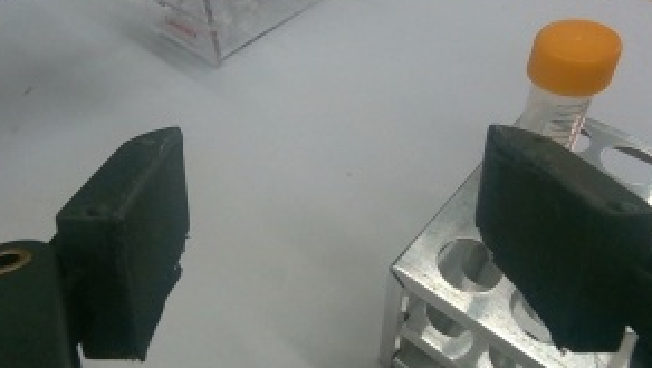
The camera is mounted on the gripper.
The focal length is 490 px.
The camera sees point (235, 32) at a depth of 0.337 m.
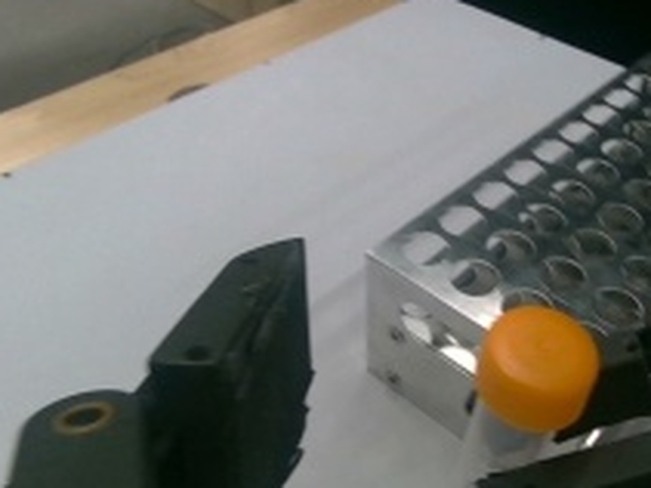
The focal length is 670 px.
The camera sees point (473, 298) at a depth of 0.236 m.
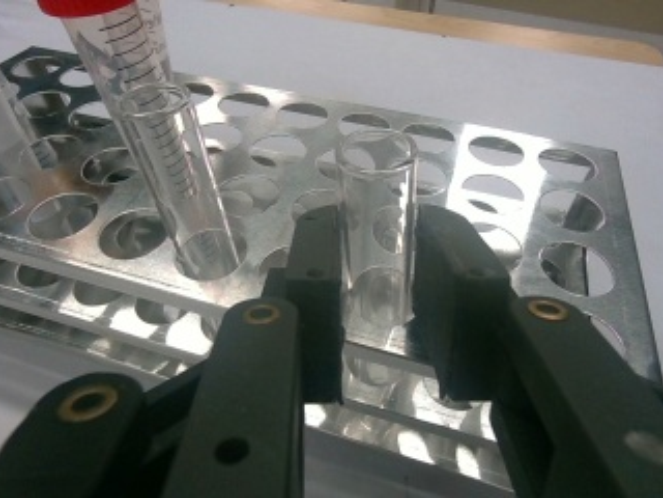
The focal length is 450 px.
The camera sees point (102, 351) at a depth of 0.164 m.
